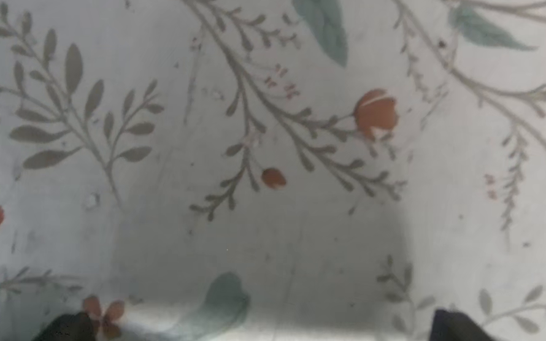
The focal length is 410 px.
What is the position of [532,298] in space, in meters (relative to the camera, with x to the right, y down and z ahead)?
(0.068, 0.030, 0.118)

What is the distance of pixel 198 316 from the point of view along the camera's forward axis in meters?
0.115

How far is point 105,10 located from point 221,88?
3.5 centimetres

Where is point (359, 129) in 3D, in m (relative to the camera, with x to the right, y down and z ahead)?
(0.022, -0.010, 0.107)

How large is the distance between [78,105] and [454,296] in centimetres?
10.8

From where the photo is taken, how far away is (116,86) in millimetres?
102

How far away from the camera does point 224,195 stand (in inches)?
4.28

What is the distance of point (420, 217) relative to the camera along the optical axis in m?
0.112

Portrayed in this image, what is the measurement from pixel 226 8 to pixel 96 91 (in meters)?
0.039

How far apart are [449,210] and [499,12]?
49 mm

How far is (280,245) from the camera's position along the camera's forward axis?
0.367 feet

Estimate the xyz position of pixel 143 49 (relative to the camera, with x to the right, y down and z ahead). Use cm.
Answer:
(-3.3, -2.9, 10.0)

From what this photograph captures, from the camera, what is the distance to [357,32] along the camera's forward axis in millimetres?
101

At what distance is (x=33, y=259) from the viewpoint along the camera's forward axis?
0.110 meters

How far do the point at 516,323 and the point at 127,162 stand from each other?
0.360 feet

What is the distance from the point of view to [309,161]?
108 millimetres

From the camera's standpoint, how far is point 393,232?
0.369 ft

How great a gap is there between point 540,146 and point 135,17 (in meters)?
0.108
